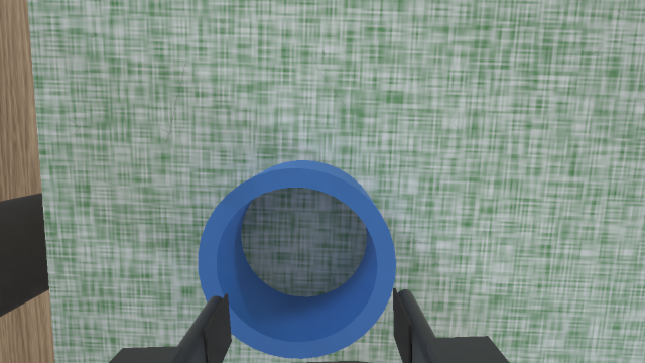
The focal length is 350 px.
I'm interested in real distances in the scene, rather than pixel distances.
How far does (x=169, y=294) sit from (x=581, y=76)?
0.27 metres

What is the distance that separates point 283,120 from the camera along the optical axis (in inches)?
8.08

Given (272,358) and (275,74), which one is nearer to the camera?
(275,74)

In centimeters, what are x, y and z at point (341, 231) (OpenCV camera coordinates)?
(1.1, 3.0, 21.3)

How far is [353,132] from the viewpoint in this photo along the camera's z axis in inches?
8.09

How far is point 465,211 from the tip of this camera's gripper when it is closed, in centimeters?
12.2

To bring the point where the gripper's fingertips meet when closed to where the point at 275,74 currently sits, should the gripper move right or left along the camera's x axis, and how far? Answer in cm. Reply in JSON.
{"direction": "left", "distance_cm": 2.3}

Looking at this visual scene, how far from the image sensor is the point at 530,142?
0.670 feet

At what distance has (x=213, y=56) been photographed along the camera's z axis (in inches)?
7.92

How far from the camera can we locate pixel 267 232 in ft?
0.70

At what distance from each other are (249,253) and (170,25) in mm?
139

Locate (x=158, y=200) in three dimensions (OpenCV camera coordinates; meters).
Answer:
(-0.098, 0.011, 0.213)

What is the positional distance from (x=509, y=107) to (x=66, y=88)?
0.838 ft

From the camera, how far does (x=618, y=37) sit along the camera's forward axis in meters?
0.20

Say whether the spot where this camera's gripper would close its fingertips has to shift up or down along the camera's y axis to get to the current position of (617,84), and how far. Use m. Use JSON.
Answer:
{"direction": "up", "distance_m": 0.105}

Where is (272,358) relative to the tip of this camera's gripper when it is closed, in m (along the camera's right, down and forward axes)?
(-0.028, 0.062, 0.092)

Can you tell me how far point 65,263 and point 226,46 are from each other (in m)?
0.17

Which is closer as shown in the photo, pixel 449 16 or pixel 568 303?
pixel 449 16

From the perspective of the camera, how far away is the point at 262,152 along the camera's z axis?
208 millimetres

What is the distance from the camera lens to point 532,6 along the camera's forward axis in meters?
0.19

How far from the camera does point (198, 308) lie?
22.2 cm

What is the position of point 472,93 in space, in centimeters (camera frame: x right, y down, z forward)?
(8.5, -5.0, 20.1)

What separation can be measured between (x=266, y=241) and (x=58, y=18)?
173mm

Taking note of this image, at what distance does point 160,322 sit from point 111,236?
0.06 m
